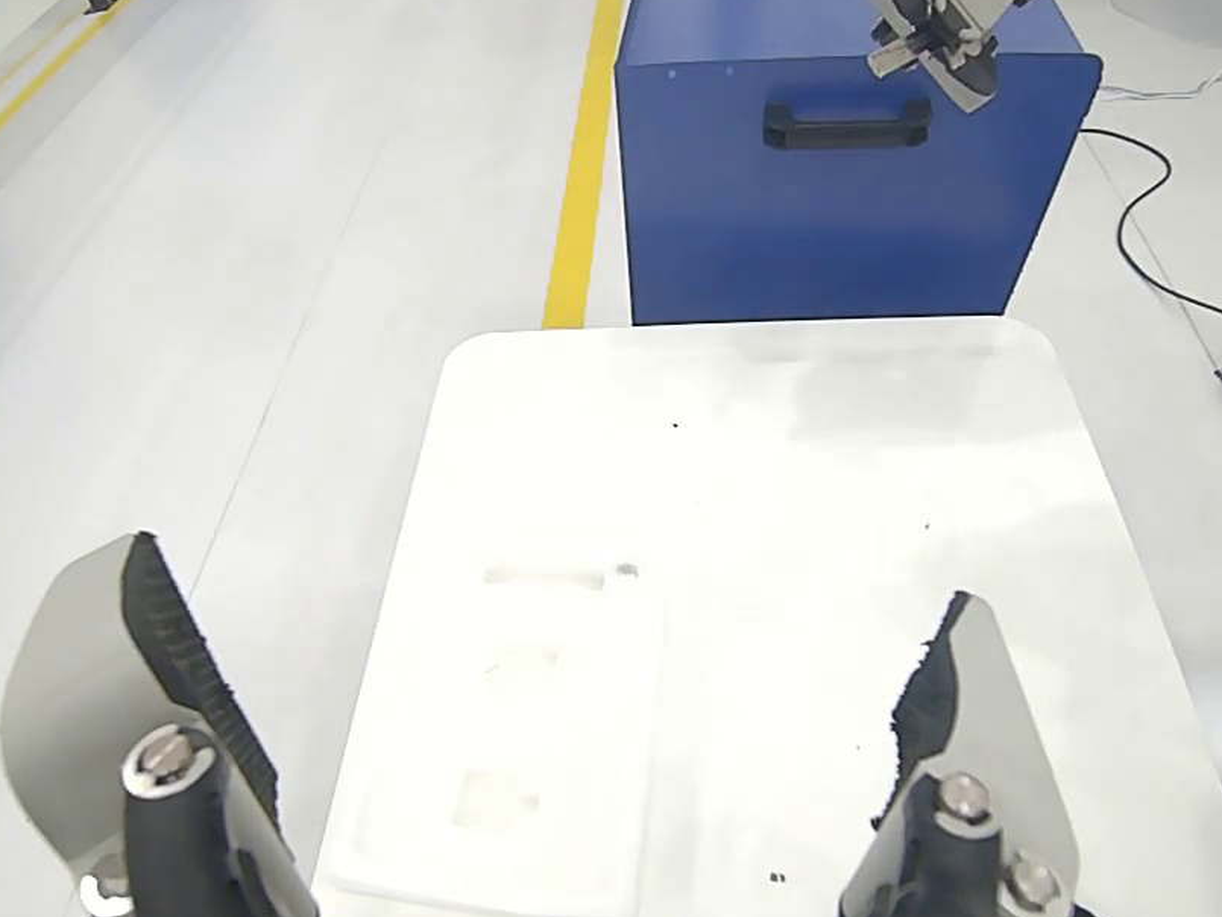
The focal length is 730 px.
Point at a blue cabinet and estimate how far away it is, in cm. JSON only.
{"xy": [826, 204], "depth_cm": 69.8}
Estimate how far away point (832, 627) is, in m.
0.547
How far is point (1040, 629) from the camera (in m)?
0.526
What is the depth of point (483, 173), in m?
2.070
